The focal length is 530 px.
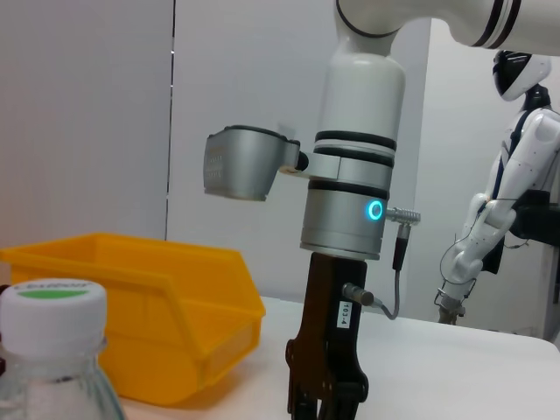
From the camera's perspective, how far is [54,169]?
0.64m

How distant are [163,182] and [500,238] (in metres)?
1.35

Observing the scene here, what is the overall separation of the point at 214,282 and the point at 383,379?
0.667 ft

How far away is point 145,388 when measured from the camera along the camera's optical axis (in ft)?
1.51

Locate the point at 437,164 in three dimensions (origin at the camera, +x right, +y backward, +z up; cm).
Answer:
(76.2, -249.2, 22.4)

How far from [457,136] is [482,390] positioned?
6.829ft

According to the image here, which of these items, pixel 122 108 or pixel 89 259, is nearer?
pixel 89 259

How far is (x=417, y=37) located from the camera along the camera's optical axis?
30.59 inches

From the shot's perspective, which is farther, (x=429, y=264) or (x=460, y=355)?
(x=429, y=264)

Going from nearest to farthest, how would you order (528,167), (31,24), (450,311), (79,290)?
(79,290), (31,24), (528,167), (450,311)

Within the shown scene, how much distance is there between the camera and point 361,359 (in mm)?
607

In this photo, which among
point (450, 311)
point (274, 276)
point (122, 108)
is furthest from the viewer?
point (450, 311)

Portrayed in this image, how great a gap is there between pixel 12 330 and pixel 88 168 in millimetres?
556

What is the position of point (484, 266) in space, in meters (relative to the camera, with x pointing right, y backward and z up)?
(0.766, -1.960, -0.199)

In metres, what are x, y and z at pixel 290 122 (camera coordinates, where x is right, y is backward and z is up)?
(0.025, -0.831, 0.141)

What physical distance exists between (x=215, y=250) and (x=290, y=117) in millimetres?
339

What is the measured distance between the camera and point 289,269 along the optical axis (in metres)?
0.85

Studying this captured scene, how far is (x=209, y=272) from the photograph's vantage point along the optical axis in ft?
1.85

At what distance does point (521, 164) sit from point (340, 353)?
5.160ft

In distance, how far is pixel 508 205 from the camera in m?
1.78

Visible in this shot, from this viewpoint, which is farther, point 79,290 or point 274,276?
point 274,276

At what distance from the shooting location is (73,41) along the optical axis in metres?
0.65

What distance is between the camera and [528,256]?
248.4 cm
